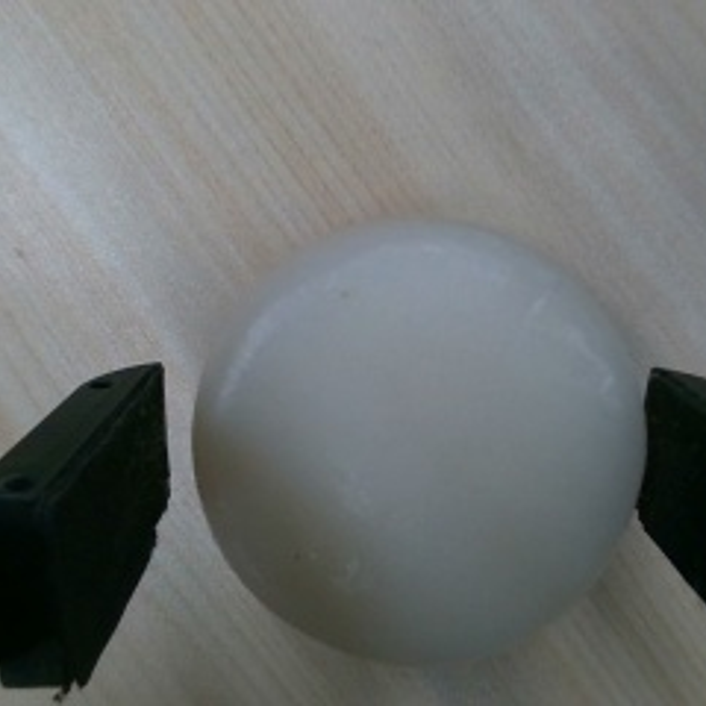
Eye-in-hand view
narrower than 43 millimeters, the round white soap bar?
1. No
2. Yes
1

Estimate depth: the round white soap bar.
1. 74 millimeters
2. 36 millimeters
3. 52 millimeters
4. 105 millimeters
1

